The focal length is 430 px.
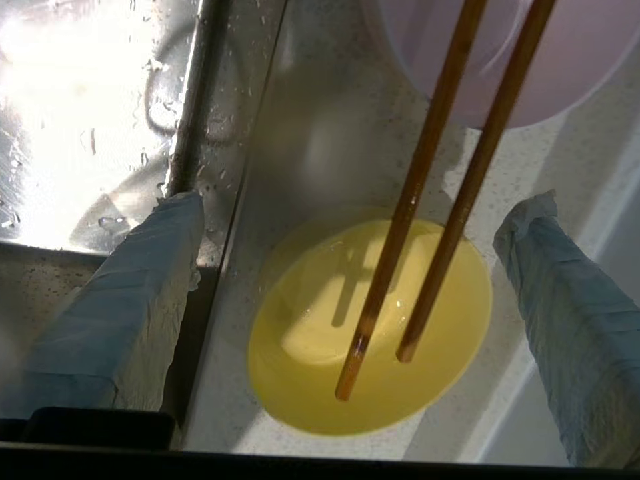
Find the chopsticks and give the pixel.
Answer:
(465, 199)

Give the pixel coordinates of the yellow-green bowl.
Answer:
(318, 361)

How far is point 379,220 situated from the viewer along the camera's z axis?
21.0 cm

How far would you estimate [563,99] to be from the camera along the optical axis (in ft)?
0.568

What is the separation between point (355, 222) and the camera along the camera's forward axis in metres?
0.209

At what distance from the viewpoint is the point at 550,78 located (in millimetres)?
178
